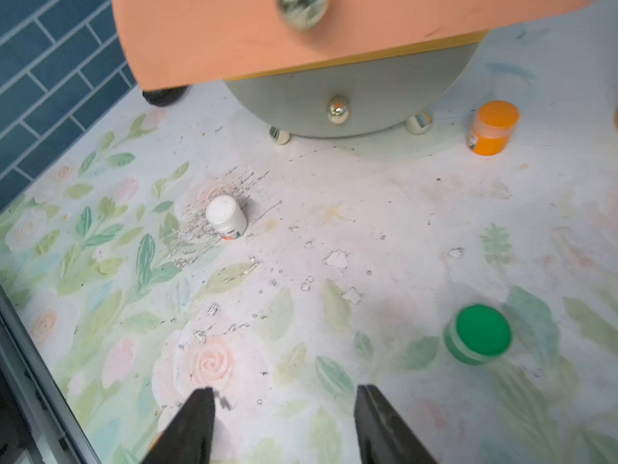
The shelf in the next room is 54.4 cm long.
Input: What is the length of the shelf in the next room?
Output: 54.4 cm
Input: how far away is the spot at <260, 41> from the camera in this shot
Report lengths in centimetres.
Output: approximately 13.4 cm
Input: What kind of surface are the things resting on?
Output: They are on a pale, worn surface with a floral and leaf pattern.
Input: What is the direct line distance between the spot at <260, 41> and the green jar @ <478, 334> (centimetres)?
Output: approximately 20.8 cm
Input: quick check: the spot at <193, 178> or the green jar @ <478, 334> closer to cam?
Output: the green jar @ <478, 334>
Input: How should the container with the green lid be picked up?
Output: Grip it gently by its sides.
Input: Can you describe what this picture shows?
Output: A gripper's two dark fingers point at a floral-patterned surface with several small capped containers on it, below a grey and orange object with round metallic knobs.
